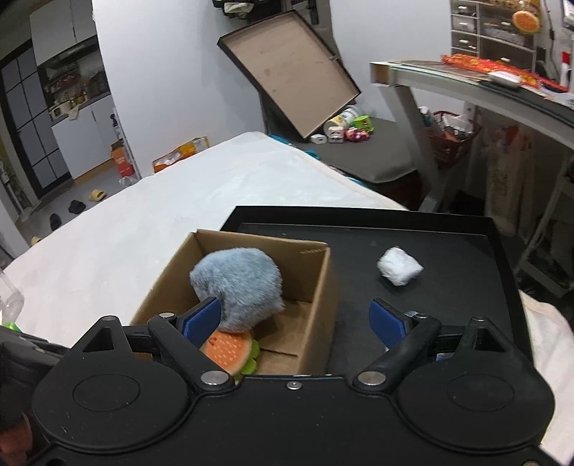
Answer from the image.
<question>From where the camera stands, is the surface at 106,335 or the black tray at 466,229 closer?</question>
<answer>The surface at 106,335</answer>
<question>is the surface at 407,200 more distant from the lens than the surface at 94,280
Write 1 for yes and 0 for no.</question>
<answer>1</answer>
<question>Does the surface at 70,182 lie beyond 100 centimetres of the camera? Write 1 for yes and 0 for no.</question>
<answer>1</answer>
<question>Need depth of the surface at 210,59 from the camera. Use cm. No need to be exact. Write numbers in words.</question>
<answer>One hundred twenty-five centimetres</answer>
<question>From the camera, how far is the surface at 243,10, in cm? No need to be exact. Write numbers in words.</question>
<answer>Ninety-three centimetres</answer>
